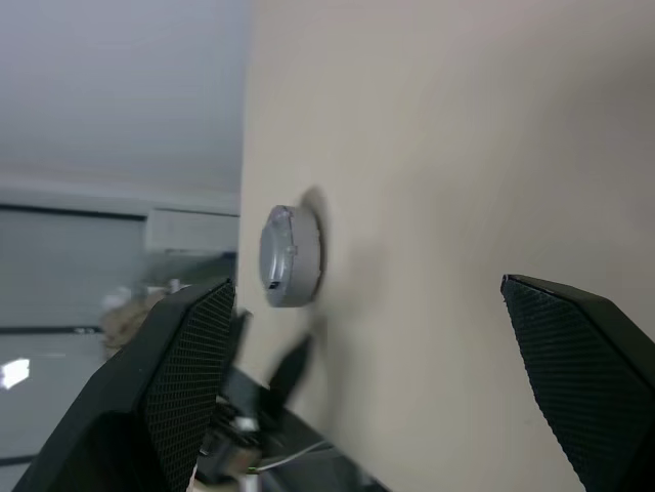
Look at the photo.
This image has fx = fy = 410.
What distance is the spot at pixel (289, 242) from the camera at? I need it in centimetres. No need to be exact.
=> The camera is 34 centimetres from the spot at pixel (289, 242).
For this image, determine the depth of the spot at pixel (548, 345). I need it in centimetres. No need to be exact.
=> I'd estimate 8 centimetres.
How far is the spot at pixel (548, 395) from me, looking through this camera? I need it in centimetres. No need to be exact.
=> About 8 centimetres.
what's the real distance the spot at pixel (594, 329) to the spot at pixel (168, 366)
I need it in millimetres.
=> Estimated: 71 millimetres.
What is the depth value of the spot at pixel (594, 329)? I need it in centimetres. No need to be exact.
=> Its depth is about 7 centimetres.
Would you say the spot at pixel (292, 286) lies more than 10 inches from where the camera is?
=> yes
